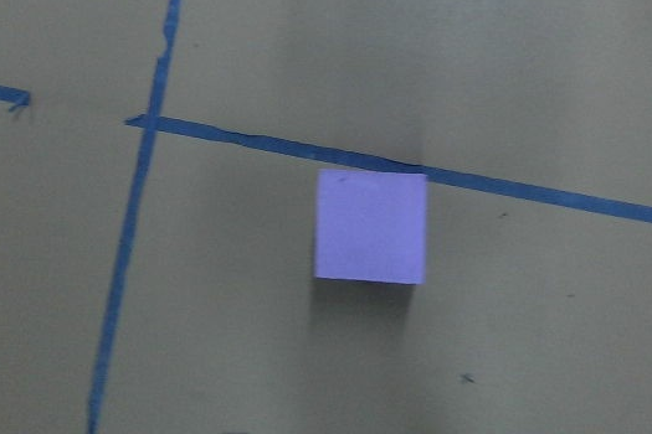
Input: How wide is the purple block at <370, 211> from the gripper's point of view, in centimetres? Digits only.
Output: 5.9
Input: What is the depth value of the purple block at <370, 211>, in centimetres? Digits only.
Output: 31.5
